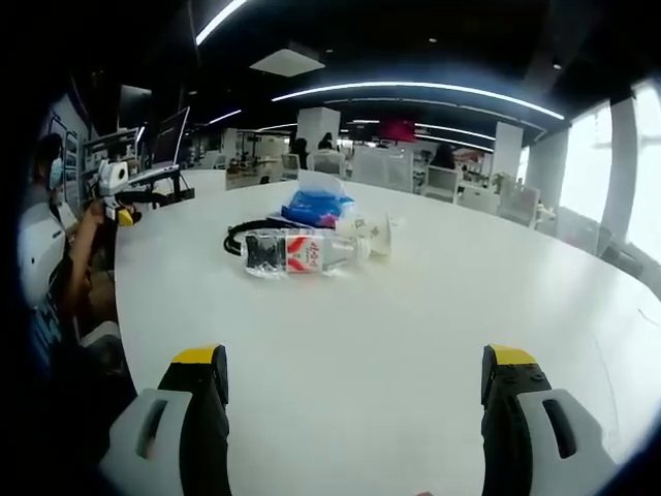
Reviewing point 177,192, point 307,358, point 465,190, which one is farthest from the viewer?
point 465,190

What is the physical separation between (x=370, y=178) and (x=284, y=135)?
13.200 ft

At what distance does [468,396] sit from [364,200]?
690 mm

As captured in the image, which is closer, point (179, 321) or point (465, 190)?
point (179, 321)

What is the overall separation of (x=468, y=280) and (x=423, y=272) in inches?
3.00

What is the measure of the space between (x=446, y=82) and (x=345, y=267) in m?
4.208

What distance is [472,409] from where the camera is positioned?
0.123 meters

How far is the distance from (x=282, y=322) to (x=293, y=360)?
0.050 meters

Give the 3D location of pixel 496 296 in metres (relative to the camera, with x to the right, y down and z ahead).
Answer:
(0.218, 0.068, 0.278)

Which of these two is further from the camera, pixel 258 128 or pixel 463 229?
pixel 258 128

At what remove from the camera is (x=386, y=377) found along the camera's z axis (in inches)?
6.25

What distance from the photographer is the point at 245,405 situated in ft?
0.385

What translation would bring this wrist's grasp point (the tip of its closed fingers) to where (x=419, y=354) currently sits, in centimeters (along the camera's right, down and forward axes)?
(5.1, 4.2, 5.5)

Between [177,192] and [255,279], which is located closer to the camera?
[255,279]

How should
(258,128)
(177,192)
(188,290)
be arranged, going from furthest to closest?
1. (258,128)
2. (177,192)
3. (188,290)

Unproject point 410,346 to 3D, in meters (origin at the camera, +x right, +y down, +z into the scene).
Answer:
(0.056, 0.092, 0.192)

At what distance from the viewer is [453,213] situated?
30.25 inches

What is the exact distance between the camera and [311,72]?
2997 millimetres

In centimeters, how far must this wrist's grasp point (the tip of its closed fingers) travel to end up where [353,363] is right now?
6.1

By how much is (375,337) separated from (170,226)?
21.24 inches

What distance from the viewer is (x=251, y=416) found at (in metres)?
0.110

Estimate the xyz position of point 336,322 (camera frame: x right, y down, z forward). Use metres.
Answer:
(-0.017, 0.074, 0.217)

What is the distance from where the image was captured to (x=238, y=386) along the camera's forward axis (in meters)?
0.130

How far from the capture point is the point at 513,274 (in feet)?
1.143

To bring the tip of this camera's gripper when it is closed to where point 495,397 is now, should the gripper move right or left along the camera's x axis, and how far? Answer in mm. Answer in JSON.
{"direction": "right", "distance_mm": 46}

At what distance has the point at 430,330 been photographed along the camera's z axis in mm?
214

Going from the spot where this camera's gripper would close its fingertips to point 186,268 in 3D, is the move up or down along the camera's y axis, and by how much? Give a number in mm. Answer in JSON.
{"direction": "up", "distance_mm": 29}
